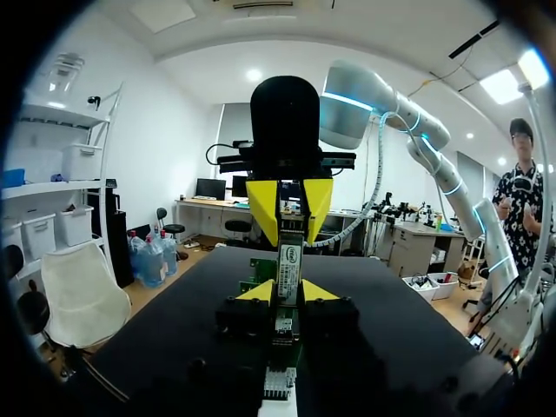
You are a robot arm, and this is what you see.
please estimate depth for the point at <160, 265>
It's 1.41 m away.

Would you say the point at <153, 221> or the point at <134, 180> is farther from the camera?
The point at <153, 221> is further away.

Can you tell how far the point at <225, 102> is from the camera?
Maybe 2.88 m.

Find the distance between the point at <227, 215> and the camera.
I'd say 3.11 m.

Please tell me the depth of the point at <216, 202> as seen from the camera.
Approximately 2.71 m.

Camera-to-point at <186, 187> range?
2.76 m, roughly.

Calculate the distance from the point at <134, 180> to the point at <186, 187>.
Looks like 1.19 m.

